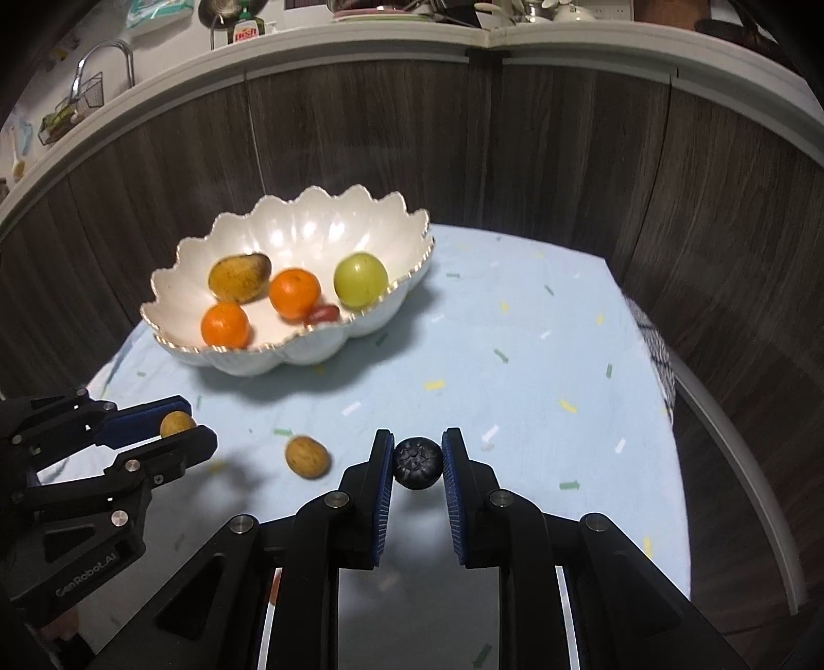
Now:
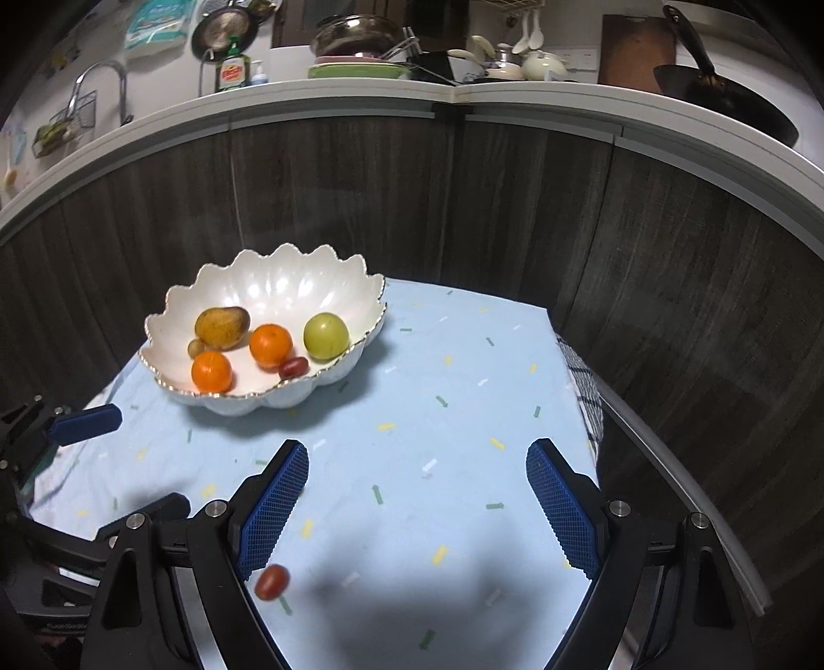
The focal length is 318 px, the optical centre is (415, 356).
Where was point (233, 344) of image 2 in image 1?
[251, 295]
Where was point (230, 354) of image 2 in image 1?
[248, 307]
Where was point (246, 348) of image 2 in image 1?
[266, 299]
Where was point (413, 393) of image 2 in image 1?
[466, 345]
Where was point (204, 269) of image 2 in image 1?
[220, 219]
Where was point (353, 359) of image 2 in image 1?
[393, 304]
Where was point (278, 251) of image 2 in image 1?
[304, 196]
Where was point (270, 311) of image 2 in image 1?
[296, 259]
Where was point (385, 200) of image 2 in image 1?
[420, 146]
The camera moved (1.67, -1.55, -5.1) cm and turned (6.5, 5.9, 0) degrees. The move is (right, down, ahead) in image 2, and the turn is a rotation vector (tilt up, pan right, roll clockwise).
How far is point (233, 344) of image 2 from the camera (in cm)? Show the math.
Match in image 1: (251, 295)
Lens distortion: too large to triangulate
Depth ~ 31.9 cm
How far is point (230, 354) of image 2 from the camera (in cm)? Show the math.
Match in image 1: (248, 307)
Lens distortion: too large to triangulate
Depth ~ 32.2 cm
